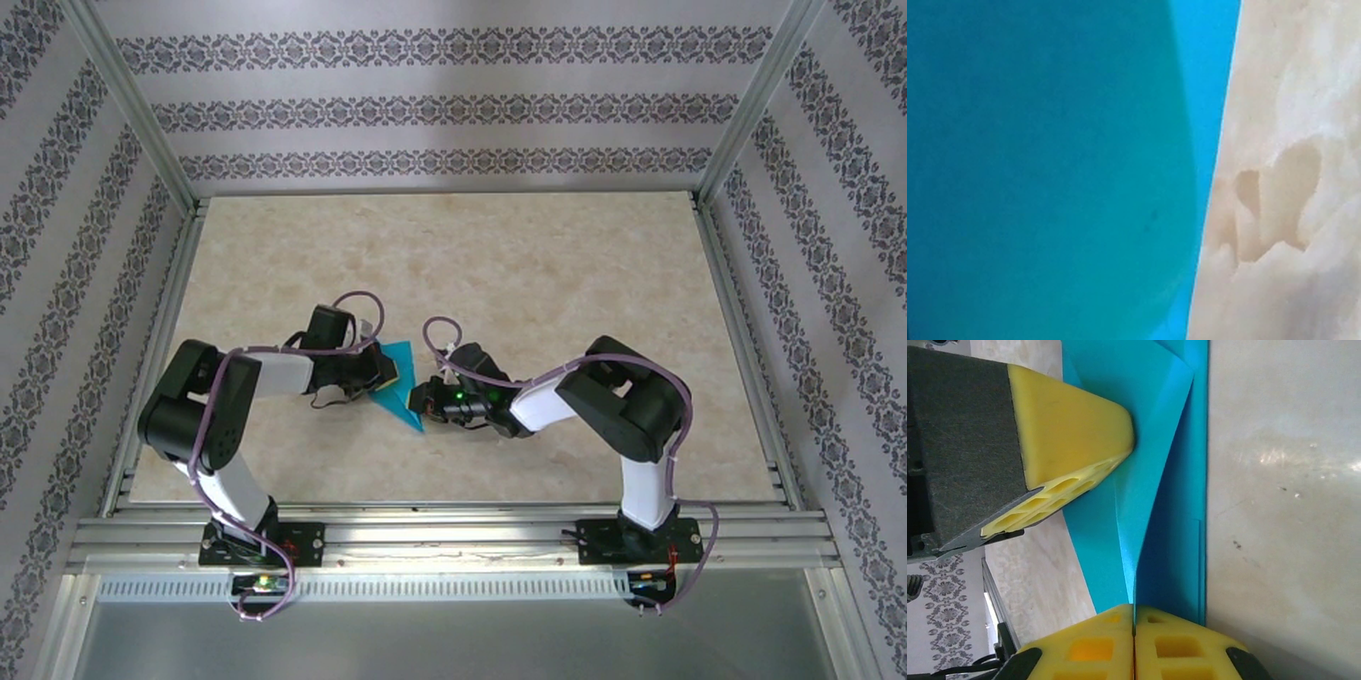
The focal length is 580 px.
The distance between the lens and the paper @ x=1014, y=149 is 69 mm.
The spot at pixel x=1148, y=305 and the spot at pixel x=923, y=206 differ in depth, and the closer of them is the spot at pixel x=923, y=206.
The spot at pixel x=1080, y=124 appears at a camera distance of 76 mm.
The segment joining the spot at pixel x=1147, y=146 and the paper @ x=1014, y=149 has a length of 25 mm.
The estimated depth of the spot at pixel x=1091, y=315 from the camera is 86 mm.
The 3D distance between the spot at pixel x=1148, y=305 and the spot at pixel x=923, y=206 comes to 47 mm.
